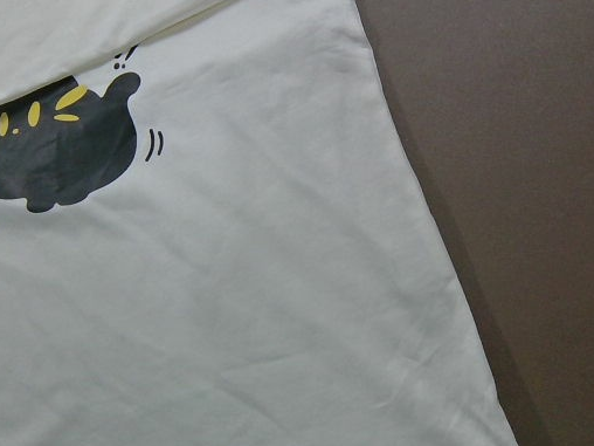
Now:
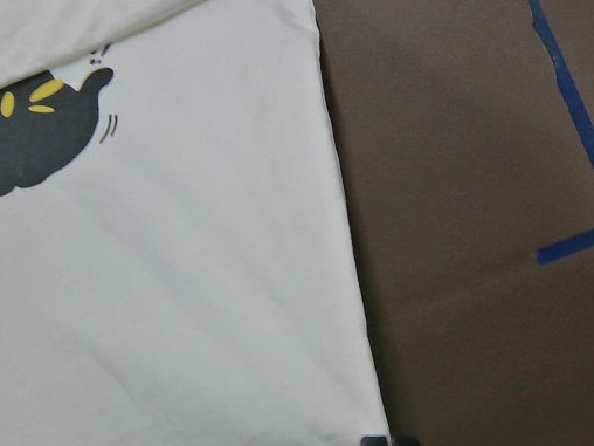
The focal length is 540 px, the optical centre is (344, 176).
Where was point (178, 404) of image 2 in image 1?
out of view
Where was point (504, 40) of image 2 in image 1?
out of view
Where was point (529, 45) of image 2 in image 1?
out of view
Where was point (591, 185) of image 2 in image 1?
out of view
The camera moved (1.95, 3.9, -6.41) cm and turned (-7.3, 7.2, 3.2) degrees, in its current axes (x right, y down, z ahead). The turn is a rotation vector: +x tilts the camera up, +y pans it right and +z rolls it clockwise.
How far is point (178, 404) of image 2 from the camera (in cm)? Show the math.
In image 1: out of view, so can't triangulate
Estimated depth ≈ 34.9 cm
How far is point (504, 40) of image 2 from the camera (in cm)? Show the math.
In image 1: out of view, so can't triangulate
Estimated depth ≈ 35.2 cm
